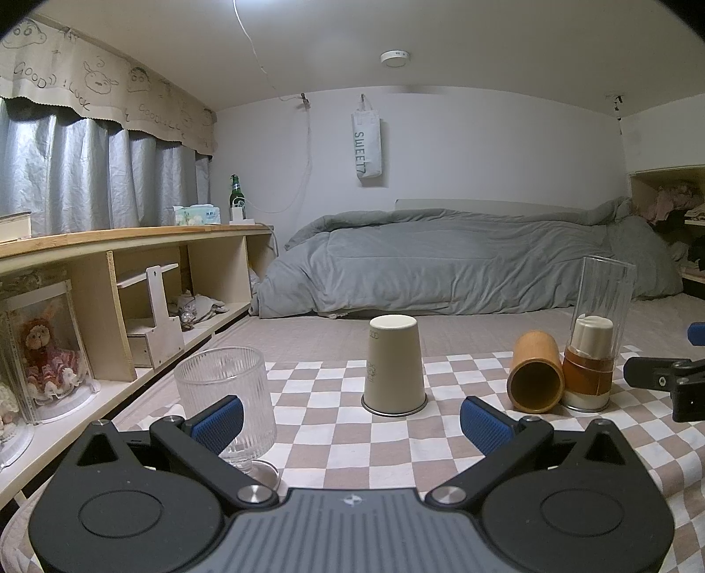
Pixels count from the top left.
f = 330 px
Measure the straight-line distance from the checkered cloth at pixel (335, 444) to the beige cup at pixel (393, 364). 112 mm
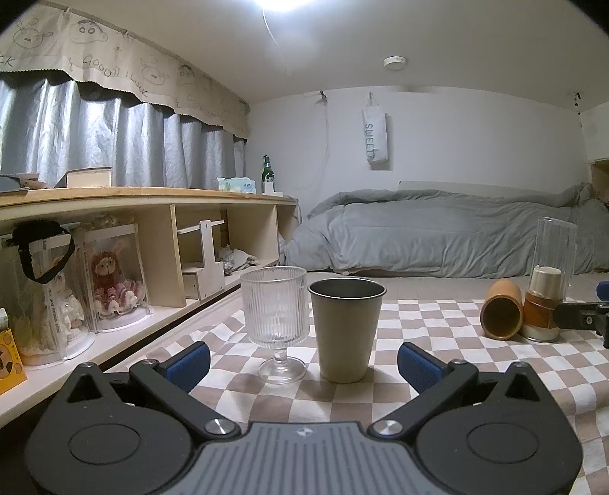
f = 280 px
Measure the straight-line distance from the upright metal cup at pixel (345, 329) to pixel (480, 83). 1657 mm
